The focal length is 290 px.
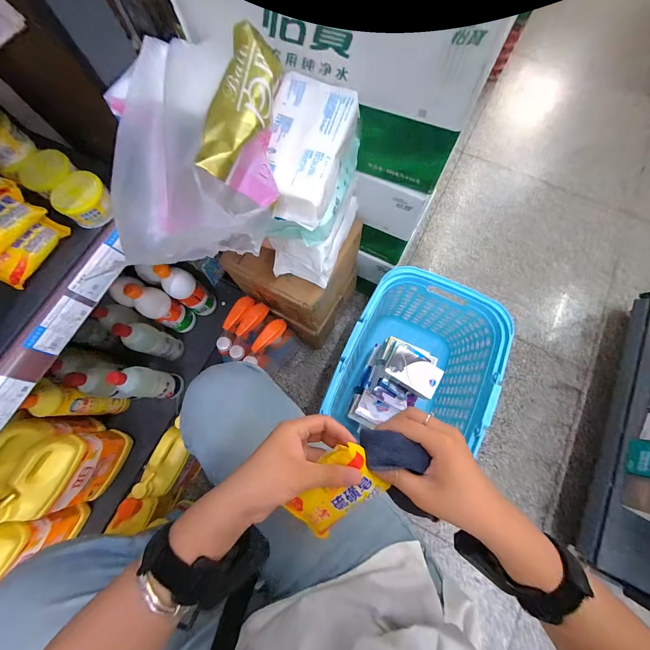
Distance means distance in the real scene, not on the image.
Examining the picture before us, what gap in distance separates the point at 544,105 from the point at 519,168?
396 millimetres

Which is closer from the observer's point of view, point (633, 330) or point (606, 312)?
point (633, 330)

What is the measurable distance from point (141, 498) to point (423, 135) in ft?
2.738

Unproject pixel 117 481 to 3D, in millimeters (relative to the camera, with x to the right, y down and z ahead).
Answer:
(-546, 413, 754)

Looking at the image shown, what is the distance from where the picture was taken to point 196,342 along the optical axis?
822mm

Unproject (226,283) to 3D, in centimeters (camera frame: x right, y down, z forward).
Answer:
(-28.2, -11.9, 81.7)

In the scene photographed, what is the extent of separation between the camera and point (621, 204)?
42.64 inches

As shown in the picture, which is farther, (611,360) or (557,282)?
(557,282)

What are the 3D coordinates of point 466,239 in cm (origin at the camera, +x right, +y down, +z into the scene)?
(48.7, -29.3, 98.6)

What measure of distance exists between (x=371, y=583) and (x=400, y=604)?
0.124ft

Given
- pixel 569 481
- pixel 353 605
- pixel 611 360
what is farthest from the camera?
pixel 611 360

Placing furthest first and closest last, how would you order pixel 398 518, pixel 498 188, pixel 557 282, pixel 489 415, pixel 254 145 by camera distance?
1. pixel 498 188
2. pixel 557 282
3. pixel 489 415
4. pixel 398 518
5. pixel 254 145

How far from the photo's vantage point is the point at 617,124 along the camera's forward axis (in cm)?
121.8

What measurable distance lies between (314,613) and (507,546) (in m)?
0.241

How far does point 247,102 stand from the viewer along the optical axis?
25.3 cm

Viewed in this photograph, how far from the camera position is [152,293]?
647mm

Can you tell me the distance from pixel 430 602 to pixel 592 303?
1.019m

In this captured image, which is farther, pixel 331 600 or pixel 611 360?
pixel 611 360

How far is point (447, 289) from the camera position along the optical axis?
673 millimetres

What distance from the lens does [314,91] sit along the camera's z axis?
352 millimetres

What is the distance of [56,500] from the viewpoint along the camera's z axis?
554mm

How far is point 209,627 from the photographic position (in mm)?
386

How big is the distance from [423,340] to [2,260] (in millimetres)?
923
